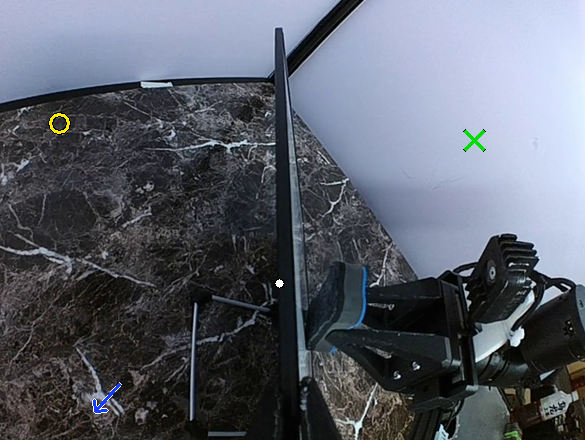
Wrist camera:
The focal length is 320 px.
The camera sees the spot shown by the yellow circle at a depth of 12.2 inches.
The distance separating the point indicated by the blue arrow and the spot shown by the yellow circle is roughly 12.8 inches.
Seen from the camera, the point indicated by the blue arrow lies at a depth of 8.1 inches.
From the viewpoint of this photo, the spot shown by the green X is 23.9 inches away.
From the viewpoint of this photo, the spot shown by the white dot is 4.2 inches away.
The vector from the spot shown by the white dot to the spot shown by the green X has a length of 26.3 inches.
